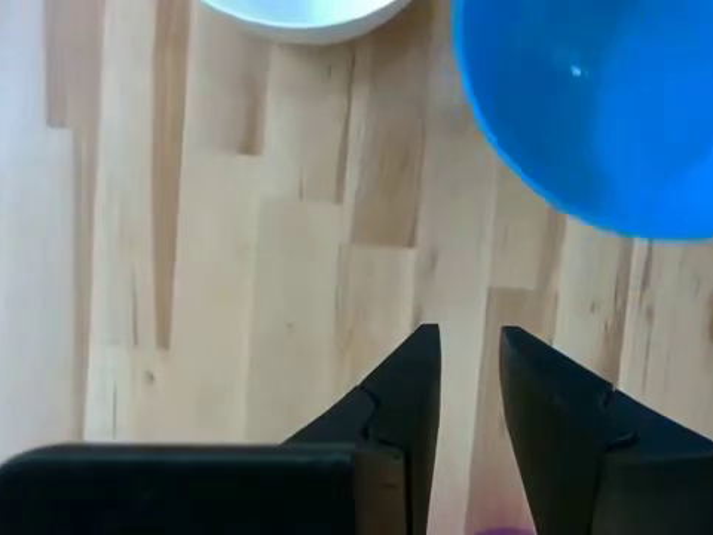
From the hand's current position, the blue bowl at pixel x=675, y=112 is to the right.
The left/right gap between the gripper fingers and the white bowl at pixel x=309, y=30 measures 7 cm to the left.
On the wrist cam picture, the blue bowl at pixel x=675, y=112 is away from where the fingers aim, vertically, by 5 cm up.
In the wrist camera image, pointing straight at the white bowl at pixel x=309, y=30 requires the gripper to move up.
